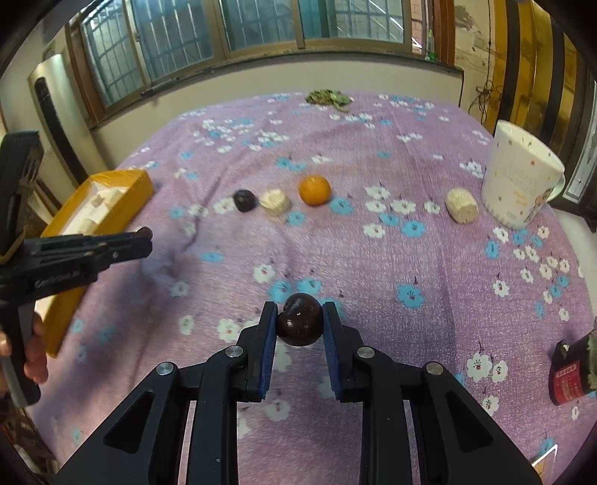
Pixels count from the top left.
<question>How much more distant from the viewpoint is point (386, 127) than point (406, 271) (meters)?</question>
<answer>Around 0.177 m, I think.</answer>
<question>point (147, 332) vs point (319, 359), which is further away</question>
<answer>Looks like point (147, 332).</answer>
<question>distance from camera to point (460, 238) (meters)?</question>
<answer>I'd estimate 0.185 m.</answer>
